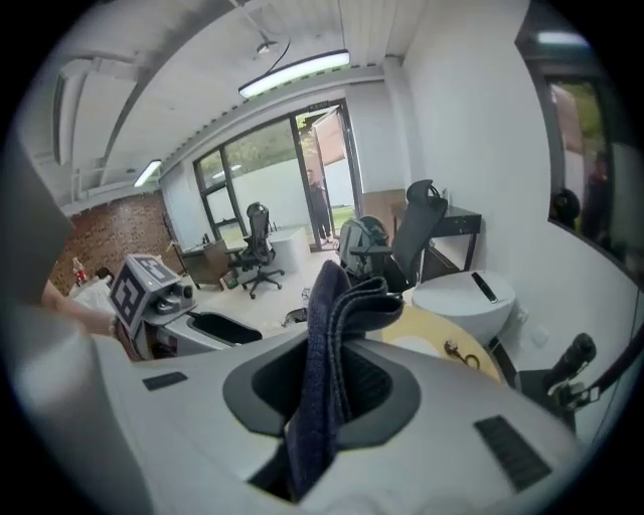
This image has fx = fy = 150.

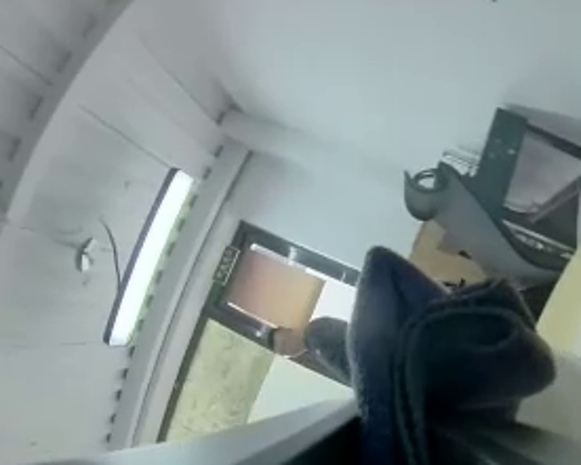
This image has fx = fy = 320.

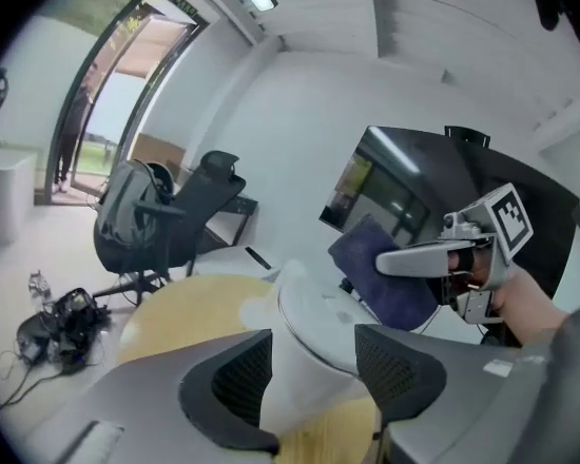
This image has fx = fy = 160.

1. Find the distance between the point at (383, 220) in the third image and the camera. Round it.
0.7 m
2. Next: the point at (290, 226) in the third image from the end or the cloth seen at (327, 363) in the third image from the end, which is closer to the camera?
the cloth seen at (327, 363) in the third image from the end
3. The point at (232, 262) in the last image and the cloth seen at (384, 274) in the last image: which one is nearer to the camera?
the cloth seen at (384, 274) in the last image
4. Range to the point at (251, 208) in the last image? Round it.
1.4 m
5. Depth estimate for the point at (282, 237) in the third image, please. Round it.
1.3 m
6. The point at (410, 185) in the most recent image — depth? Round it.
0.6 m
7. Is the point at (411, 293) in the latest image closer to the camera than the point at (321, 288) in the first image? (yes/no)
no
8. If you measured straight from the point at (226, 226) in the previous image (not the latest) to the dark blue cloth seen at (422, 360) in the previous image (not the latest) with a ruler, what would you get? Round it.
3.0 m
